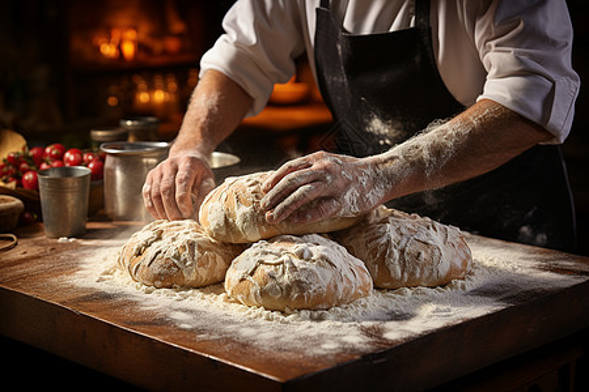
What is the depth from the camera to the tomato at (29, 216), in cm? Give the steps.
Edge pixels: (19, 218), (37, 218)
True span across the view ≈ 5.9 cm
Span in pixels = 37 − 19 = 18 px
Focal length ≈ 700 px
Depth = focal length × true span ÷ span in pixels = 700 × 5.9 ÷ 18 = 229.4 cm
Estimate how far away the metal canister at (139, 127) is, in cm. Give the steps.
Edge pixels: (120, 125), (159, 124)
True span across the view ≈ 16.8 cm
Span in pixels = √((159 − 120)² + (125 − 124)²) = 39 px
Depth = focal length × true span ÷ span in pixels = 700 × 16.8 ÷ 39 = 301.5 cm
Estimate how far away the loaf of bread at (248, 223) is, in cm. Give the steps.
Edge pixels: (211, 238), (359, 217)
True span across the view ≈ 35.1 cm
Span in pixels = √((359 − 211)² + (238 − 217)²) = 149 px
Depth = focal length × true span ÷ span in pixels = 700 × 35.1 ÷ 149 = 164.9 cm
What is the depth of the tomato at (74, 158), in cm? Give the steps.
Edge pixels: (62, 157), (83, 157)
True span across the view ≈ 7.3 cm
Span in pixels = 83 − 62 = 21 px
Depth = focal length × true span ÷ span in pixels = 700 × 7.3 ÷ 21 = 243.3 cm
